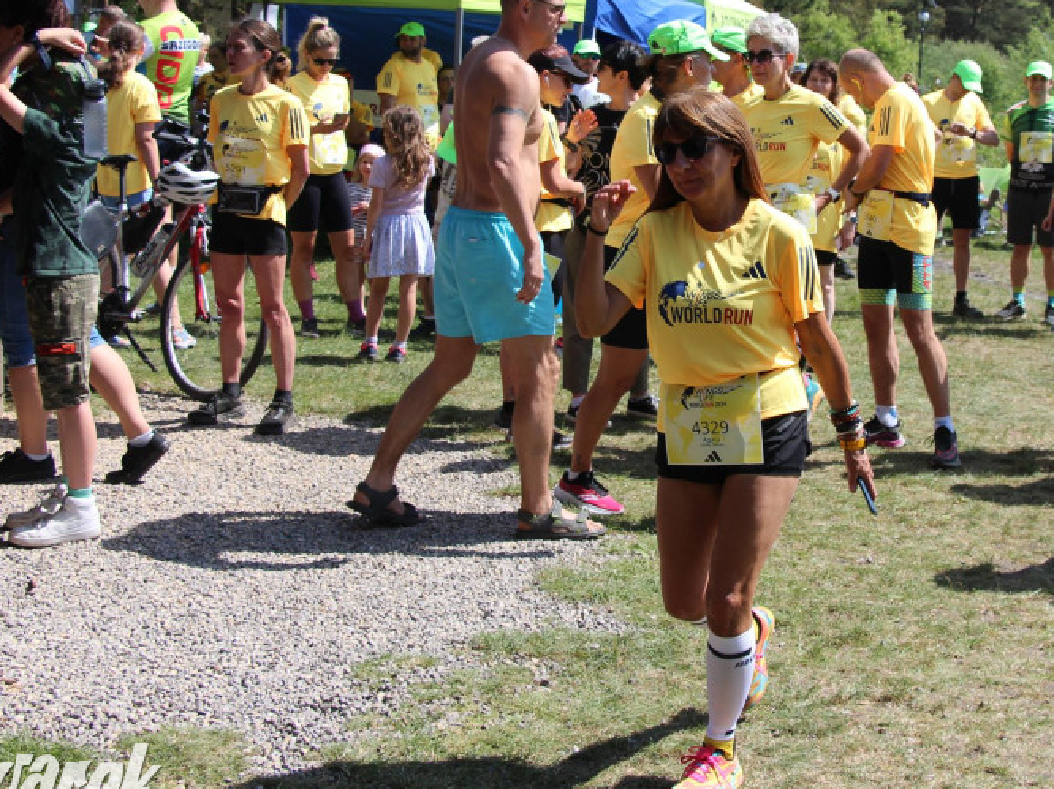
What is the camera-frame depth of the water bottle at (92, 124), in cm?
492.6
